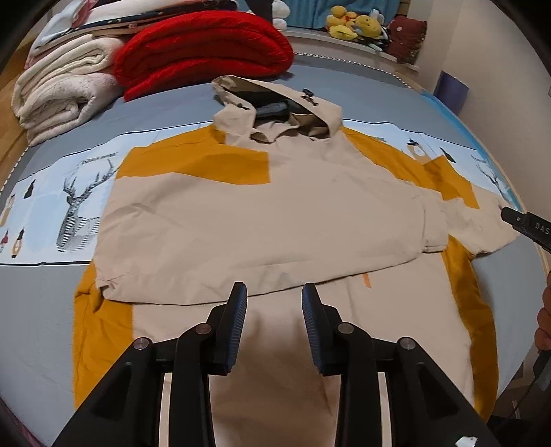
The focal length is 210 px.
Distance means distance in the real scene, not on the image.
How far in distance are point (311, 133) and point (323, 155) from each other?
6.9 centimetres

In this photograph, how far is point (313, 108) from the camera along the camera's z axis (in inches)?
12.20

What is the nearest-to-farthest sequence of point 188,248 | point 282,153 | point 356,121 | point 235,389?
point 235,389 < point 188,248 < point 282,153 < point 356,121

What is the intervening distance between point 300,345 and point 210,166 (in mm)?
242

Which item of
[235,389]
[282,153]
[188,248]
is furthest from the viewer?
[282,153]

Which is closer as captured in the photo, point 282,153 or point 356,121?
point 282,153

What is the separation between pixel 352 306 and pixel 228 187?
20.7 centimetres

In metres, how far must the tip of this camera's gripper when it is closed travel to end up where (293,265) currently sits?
0.09

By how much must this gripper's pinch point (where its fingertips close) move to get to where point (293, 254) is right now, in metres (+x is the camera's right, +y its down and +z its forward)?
(0.021, -0.011, 0.095)

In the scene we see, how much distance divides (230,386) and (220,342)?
0.13 metres

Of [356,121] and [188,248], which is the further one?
[356,121]

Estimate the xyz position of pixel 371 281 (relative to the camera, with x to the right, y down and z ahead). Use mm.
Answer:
(111, 56, 219)

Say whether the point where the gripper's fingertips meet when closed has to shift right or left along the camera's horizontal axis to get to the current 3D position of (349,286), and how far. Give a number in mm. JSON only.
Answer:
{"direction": "right", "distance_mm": 82}

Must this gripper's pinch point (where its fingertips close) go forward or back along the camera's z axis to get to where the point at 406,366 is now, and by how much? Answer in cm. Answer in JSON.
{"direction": "back", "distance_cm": 7.8}

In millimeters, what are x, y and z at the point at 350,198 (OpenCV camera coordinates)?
(104, -46, 274)

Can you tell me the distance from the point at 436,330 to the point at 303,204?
0.24m

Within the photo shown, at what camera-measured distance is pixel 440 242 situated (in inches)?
9.79

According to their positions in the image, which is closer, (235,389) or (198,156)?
(235,389)

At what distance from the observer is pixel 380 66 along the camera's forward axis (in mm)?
834

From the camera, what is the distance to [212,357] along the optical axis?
0.07 meters

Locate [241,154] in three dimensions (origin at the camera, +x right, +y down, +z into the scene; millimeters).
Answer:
(-45, -108, 280)

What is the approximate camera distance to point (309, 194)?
0.27 m

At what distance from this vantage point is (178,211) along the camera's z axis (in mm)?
241

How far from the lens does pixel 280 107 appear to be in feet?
1.12

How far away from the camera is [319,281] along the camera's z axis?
0.698 ft

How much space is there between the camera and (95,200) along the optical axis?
26.8cm

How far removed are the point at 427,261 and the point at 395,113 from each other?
1.697 ft
